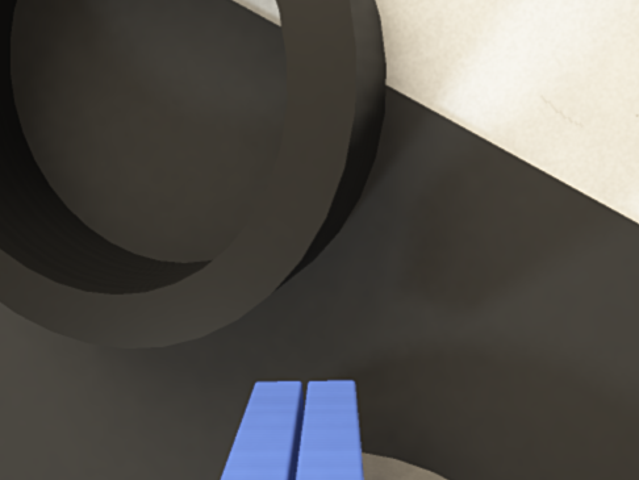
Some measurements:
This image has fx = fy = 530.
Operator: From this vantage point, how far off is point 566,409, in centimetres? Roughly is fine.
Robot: 10 cm from the camera.
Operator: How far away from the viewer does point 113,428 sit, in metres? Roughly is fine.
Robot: I'd estimate 0.14 m.
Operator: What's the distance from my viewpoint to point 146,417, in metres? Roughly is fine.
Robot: Depth: 0.14 m.
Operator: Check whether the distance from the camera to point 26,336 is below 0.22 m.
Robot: yes
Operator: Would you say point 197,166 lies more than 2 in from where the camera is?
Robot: yes
